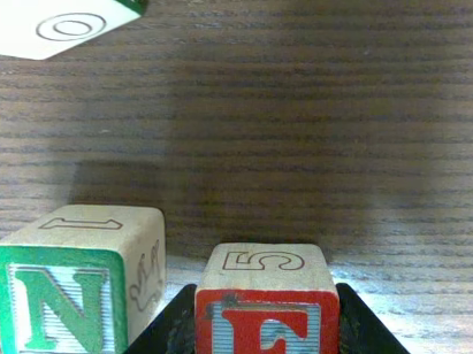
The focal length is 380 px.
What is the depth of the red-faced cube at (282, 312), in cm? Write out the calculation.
Real span ≈ 2.9 cm
Endpoints: (196, 312), (338, 312)
Span in the image = 338 - 196 = 142 px
Depth = focal length × real span / span in the image = 380 × 2.9 / 142 = 7.8 cm
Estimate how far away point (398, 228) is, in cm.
10.5
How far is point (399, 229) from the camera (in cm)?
10.5
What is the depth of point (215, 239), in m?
0.11
